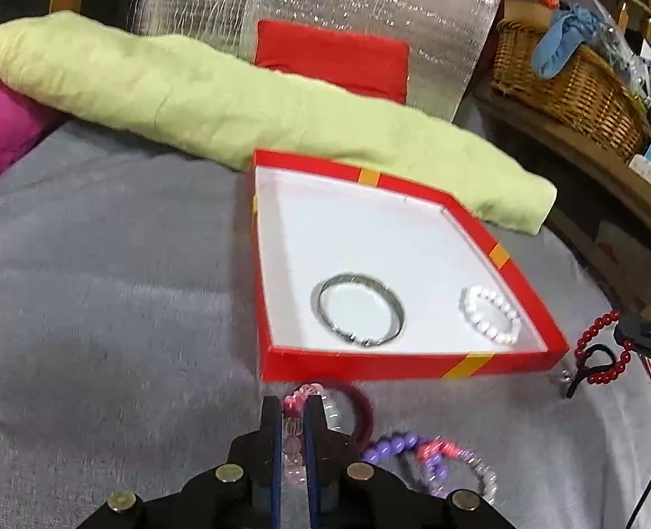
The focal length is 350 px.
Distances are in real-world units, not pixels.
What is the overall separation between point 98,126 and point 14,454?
1.272ft

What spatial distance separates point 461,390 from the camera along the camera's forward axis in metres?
0.21

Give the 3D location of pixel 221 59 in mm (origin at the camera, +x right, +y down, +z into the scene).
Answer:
(-161, -357, 490)

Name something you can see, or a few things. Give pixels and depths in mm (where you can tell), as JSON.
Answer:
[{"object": "wicker basket", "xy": [567, 79]}, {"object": "red cushion", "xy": [331, 59], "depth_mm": 786}, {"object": "red box", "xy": [404, 366], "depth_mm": 192}, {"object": "long green cushion", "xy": [230, 102], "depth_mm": 335}, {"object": "pink bead bracelet", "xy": [294, 437]}, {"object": "silver bangle", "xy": [361, 318]}]

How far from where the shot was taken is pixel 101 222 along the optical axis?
0.772 feet

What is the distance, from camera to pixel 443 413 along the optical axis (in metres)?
0.19

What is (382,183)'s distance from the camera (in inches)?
16.25

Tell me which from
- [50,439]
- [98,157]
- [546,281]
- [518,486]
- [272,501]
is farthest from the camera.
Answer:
[546,281]

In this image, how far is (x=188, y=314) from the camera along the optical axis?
0.20 meters

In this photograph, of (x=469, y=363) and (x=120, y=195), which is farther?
(x=120, y=195)

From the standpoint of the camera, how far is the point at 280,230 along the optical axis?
0.948 feet

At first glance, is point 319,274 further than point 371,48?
No

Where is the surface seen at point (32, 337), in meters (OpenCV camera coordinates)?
(-0.168, 0.036, 0.141)

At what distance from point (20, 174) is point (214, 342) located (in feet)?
1.03

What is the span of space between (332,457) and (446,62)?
109.2 centimetres

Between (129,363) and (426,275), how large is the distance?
9.67 inches

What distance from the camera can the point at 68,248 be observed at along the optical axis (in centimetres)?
20.2

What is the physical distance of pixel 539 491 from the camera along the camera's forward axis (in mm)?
159
